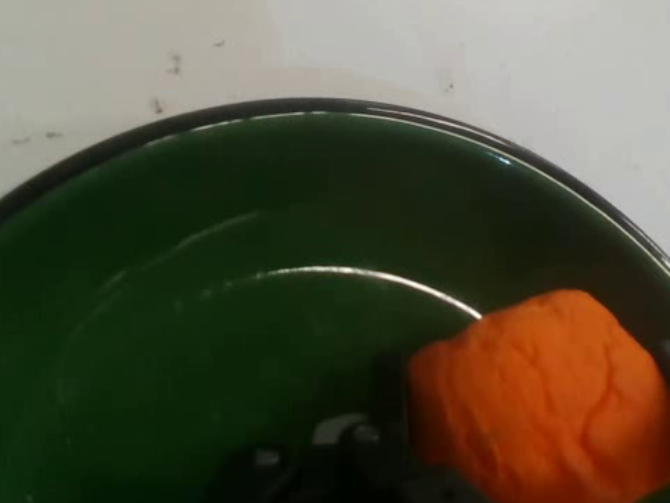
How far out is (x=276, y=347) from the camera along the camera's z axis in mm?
212

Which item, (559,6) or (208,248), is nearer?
(208,248)

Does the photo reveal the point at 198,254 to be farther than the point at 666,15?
No

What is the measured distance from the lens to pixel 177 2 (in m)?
0.229

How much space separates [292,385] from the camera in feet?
0.692

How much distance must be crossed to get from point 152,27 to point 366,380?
10.9cm

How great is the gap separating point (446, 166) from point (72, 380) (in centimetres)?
10.5

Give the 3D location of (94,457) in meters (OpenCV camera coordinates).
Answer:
(-0.055, 0.047, 0.196)

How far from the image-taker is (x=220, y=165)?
0.668 feet

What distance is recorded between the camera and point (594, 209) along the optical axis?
22.2 centimetres

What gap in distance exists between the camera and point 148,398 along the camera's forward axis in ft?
0.660

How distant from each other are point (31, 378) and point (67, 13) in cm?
9.3

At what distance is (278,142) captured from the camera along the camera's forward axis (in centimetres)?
20.6

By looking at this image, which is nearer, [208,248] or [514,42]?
[208,248]

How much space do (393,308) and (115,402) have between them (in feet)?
0.241

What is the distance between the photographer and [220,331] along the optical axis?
0.687 ft

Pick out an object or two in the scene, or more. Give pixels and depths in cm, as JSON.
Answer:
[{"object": "green plate", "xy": [186, 329], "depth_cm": 20.7}]

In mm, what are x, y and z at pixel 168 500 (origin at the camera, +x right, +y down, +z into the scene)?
(-38, 58, 198)
